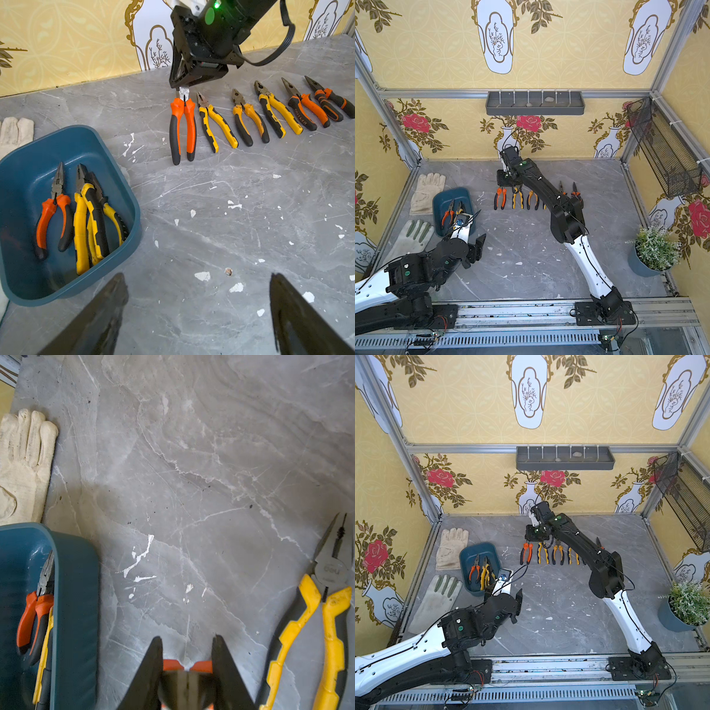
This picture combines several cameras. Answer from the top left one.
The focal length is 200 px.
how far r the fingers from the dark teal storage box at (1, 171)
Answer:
My estimate: 0.37m.
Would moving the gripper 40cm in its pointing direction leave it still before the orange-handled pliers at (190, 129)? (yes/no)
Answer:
No
